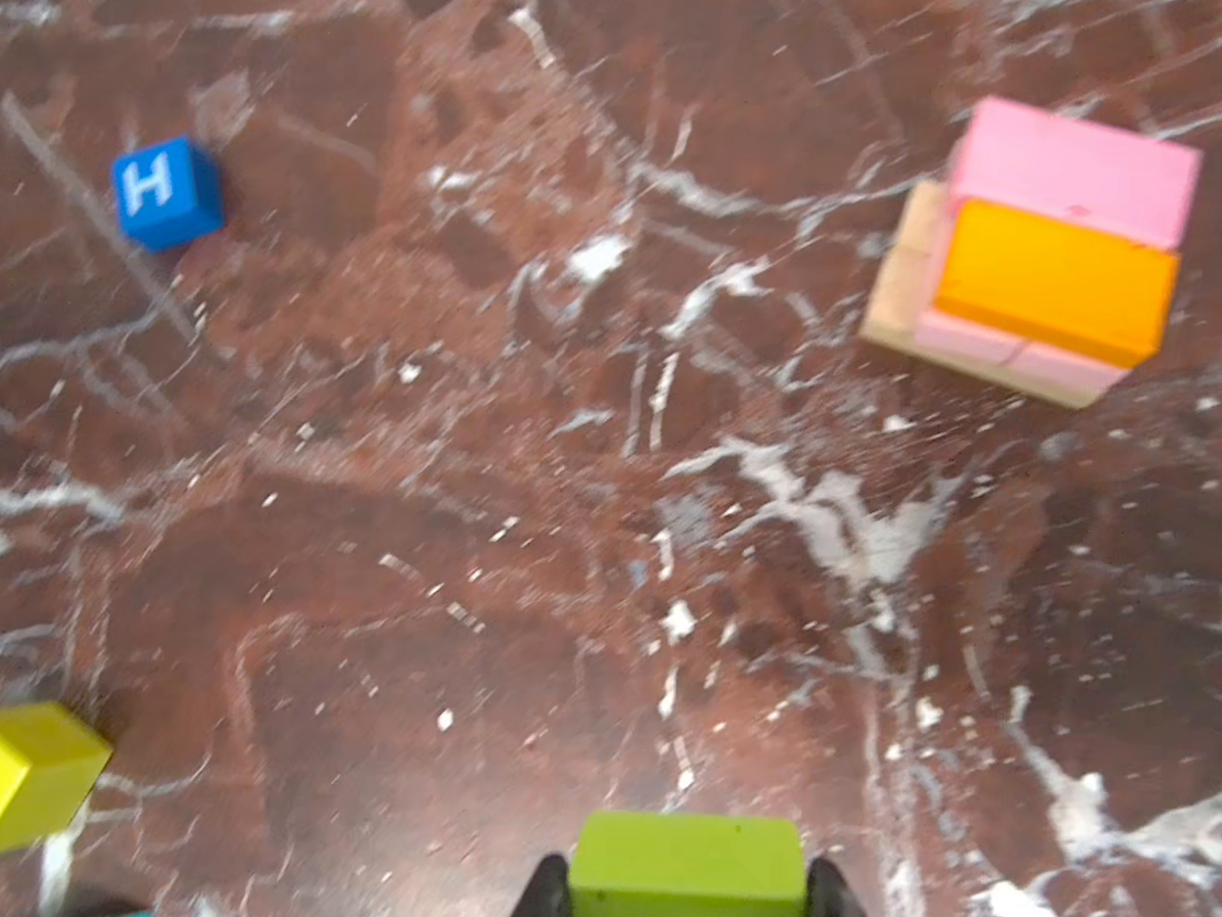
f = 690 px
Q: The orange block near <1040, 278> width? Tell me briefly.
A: Somewhere near 0.031 meters.
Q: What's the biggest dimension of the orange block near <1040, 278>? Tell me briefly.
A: Probably 0.059 meters.
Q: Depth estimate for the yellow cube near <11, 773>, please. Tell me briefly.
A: Somewhere near 0.209 meters.
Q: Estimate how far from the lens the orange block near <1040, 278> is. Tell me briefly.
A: Its depth is about 0.189 meters.
